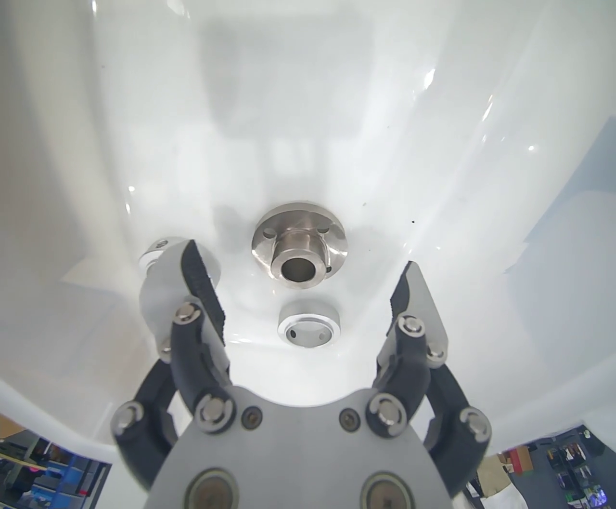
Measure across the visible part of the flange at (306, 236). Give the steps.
Physical span ≈ 4.8 cm
Endpoints: (267, 273), (332, 214)
Span in the image = √((332 − 267)² + (273 − 214)²) = 88 px
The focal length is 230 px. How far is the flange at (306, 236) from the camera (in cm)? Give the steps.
Distance = focal length × physical span ÷ span in the image = 230 × 4.8 ÷ 88 = 12.5 cm
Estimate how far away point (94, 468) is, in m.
3.241
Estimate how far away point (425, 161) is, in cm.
11.0
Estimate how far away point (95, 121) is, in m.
0.103
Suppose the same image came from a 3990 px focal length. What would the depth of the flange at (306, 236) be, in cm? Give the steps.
Distance = focal length × physical span ÷ span in the image = 3990 × 4.8 ÷ 88 = 217.6 cm
